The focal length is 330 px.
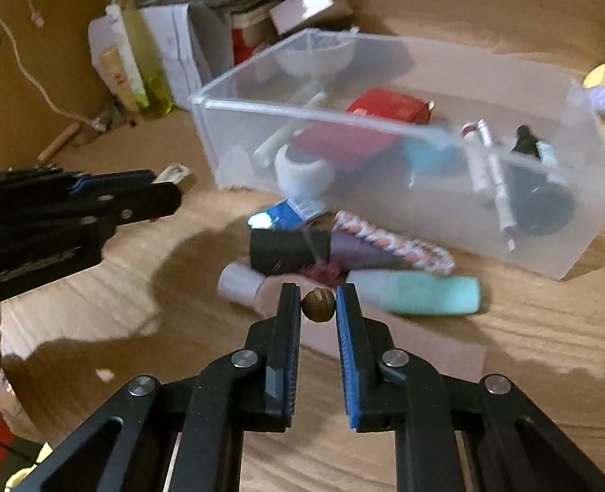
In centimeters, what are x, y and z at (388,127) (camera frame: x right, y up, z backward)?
(4.0, 5.4, -14.3)

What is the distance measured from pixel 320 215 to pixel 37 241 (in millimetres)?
165

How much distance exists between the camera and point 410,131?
13.8cm

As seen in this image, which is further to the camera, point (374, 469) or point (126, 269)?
point (126, 269)

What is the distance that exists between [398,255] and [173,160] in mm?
232

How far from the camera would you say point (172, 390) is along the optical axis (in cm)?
7.2

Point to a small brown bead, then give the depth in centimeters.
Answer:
(318, 305), 12.2 centimeters

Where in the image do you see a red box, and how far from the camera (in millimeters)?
[387, 106], 242 millimeters

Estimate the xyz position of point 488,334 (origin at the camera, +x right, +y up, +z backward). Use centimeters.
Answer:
(9.6, -4.9, -15.0)

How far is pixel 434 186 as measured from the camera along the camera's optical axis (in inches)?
6.14

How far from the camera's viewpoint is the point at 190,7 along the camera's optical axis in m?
0.25

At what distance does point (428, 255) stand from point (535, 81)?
0.19 meters

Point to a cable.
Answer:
(20, 64)

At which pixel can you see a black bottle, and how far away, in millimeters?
(288, 249), 175 millimeters

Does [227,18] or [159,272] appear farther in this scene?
[227,18]

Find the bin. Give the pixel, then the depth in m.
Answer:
(562,243), 0.137 m

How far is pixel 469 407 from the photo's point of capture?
63 mm

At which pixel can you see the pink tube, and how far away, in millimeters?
[266, 289], 169 millimeters

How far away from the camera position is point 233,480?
48 mm

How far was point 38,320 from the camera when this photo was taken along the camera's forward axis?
194mm

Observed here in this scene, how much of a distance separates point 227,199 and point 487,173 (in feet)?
0.60

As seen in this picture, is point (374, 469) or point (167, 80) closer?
point (374, 469)

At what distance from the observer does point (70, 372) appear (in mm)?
166
